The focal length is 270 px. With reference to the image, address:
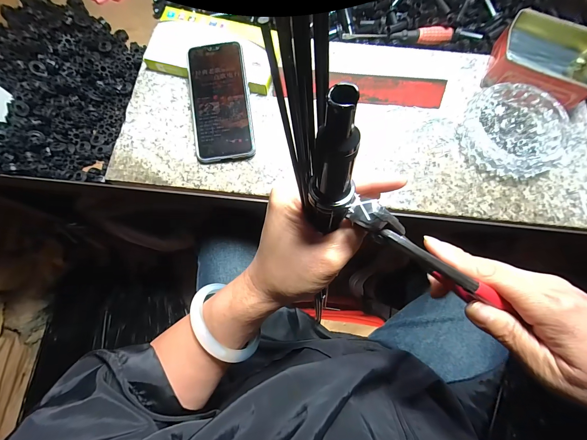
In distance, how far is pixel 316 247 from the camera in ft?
0.543

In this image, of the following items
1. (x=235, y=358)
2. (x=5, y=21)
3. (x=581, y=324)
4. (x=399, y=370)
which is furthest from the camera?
(x=5, y=21)

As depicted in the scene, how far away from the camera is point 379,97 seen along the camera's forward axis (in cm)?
37.0

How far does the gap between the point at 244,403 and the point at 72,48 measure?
53.0 cm

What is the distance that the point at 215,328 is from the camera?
0.204m

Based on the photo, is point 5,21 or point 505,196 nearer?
point 505,196

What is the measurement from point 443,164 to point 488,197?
6.8 cm

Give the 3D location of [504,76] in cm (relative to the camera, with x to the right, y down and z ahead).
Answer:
(27.9, -19.0, 35.4)

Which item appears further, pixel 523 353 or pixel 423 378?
pixel 423 378

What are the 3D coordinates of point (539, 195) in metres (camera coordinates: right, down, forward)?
(0.312, -0.031, 0.339)

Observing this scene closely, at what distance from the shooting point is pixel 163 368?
0.218 meters

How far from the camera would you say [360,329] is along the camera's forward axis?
1.807 feet

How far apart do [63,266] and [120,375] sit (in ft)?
3.100

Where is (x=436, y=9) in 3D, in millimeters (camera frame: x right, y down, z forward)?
(219, -322, 410)

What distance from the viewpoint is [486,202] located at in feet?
1.096

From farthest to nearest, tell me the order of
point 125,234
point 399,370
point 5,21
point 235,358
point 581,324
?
point 125,234 > point 5,21 > point 399,370 > point 235,358 > point 581,324

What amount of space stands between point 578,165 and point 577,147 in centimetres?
2.7

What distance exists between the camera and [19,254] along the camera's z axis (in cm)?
85.4

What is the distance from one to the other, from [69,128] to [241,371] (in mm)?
422

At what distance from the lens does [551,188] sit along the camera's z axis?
34.0cm

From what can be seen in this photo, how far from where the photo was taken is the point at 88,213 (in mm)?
617

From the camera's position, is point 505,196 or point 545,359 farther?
point 505,196

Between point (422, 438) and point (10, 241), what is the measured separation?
1.143 meters
